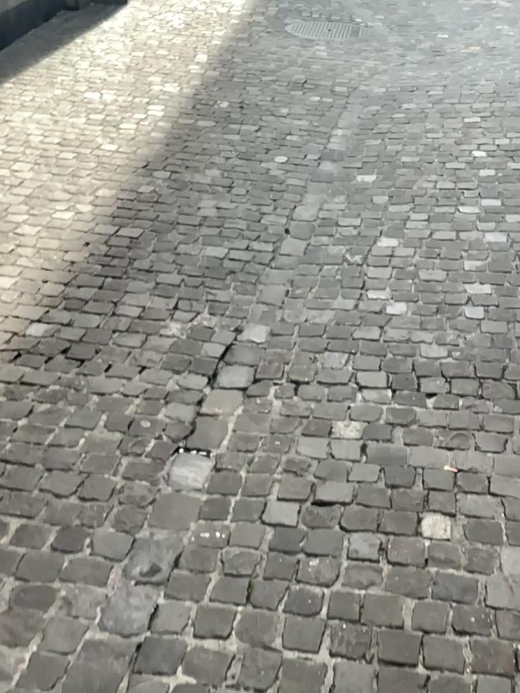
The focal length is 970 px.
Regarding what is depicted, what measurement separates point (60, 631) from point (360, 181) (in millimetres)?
3000

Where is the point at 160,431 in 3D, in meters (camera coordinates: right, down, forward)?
(-0.28, 0.24, 2.77)

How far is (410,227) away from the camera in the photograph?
4.10 metres

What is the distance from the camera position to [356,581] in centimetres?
221

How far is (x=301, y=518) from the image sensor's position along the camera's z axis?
7.97 ft

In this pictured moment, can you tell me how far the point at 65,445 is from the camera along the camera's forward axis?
269cm

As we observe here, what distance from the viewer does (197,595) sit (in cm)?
218

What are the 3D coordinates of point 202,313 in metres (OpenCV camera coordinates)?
(-0.20, -0.12, 3.43)

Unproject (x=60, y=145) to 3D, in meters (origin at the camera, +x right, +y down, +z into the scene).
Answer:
(-1.02, -1.03, 5.03)

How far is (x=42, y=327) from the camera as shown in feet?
10.8

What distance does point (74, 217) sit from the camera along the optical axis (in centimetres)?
419

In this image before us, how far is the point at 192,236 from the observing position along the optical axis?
404 centimetres

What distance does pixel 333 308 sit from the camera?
3464 mm
